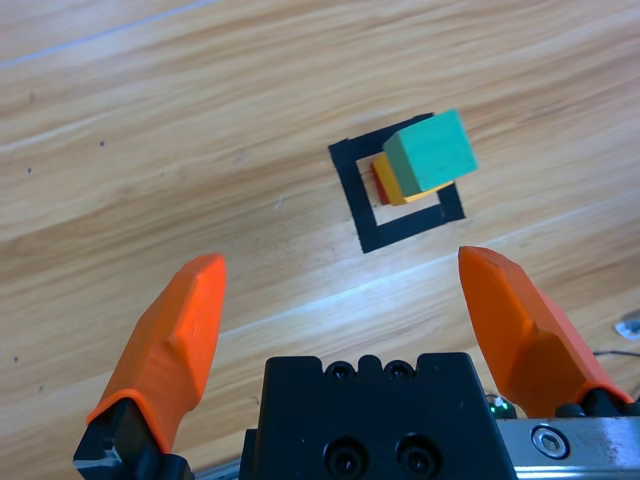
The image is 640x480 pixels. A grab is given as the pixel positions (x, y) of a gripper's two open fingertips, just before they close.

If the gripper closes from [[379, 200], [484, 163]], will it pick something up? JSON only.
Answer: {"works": true}

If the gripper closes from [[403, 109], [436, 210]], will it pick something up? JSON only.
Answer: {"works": true}

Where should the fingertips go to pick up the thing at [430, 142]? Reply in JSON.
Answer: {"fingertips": [[409, 109], [433, 208]]}

